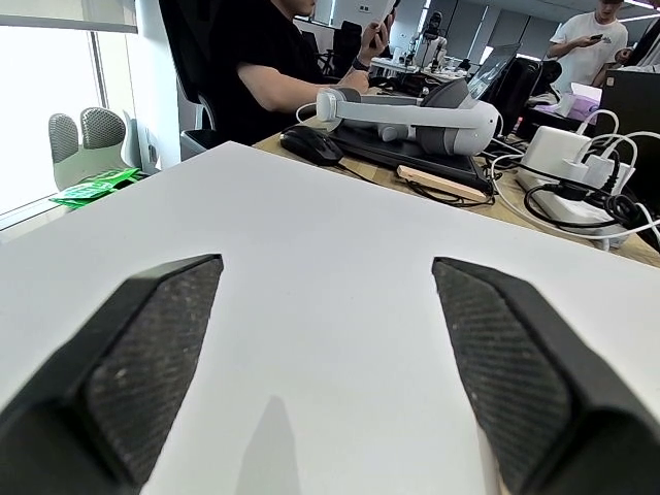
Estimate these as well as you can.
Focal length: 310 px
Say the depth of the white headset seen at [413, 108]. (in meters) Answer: 0.479
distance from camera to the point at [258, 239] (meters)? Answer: 0.268
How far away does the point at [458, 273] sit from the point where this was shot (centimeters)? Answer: 8.2
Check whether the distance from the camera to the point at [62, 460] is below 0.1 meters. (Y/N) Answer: Y
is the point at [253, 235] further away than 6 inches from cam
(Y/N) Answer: Y
